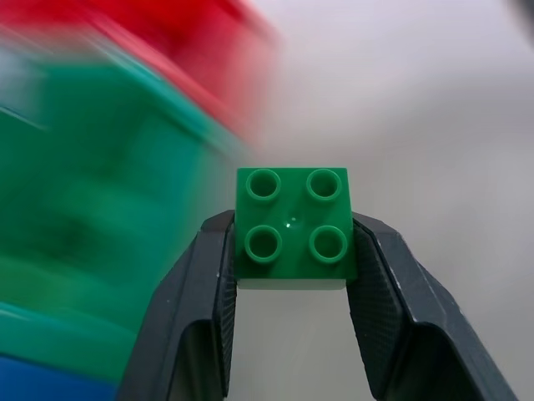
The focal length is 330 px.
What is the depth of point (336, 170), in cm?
9.1
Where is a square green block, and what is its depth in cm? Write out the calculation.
Location: (292, 227)
Edge pixels: (234, 228), (353, 228)
Size in the image = 353 - 234 = 119 px
Actual size ≈ 3.0 cm
Depth = focal length · actual size / size in the image = 330 · 3.0 / 119 = 8.3 cm
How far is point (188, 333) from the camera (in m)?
0.057
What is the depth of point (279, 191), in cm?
8.6
